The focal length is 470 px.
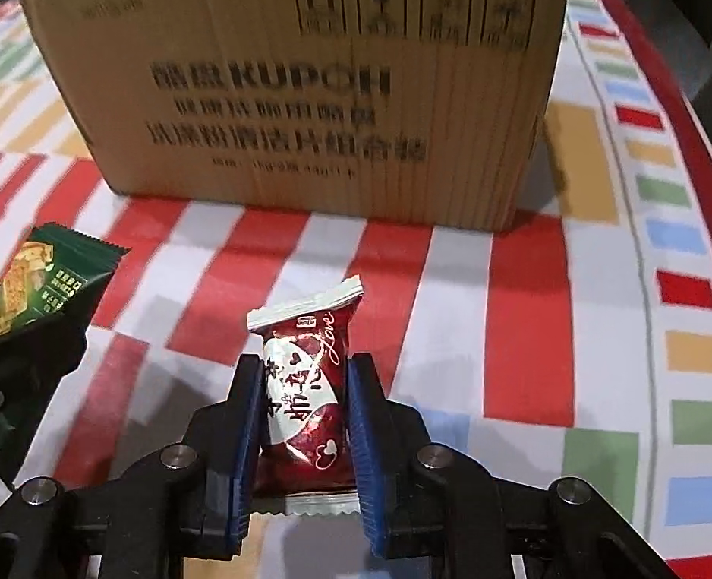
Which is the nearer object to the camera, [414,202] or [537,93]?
[537,93]

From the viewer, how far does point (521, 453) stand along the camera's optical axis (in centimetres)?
17.2

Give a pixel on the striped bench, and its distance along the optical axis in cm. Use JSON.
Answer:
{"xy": [526, 280], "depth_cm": 21.5}

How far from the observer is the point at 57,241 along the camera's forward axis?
13.0 centimetres

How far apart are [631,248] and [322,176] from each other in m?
0.169

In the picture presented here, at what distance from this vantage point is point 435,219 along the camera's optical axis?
227mm

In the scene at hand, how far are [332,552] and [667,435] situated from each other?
15.0 centimetres

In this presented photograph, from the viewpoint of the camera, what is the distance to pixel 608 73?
31.5cm

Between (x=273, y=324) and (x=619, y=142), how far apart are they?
0.267 metres

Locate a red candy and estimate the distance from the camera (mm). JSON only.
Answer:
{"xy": [303, 391], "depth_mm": 108}

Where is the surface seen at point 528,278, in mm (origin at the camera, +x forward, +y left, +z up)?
(215, -83, 4)

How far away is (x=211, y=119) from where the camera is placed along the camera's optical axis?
19.0 centimetres

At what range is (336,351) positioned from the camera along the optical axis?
11.5 centimetres

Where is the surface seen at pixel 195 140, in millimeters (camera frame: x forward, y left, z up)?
(203, 75, 70)

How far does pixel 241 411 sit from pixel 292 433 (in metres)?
0.017

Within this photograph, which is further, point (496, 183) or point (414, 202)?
point (414, 202)

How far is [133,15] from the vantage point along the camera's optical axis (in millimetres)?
145

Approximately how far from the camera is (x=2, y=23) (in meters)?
0.507

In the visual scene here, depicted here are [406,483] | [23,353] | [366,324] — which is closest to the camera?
[406,483]
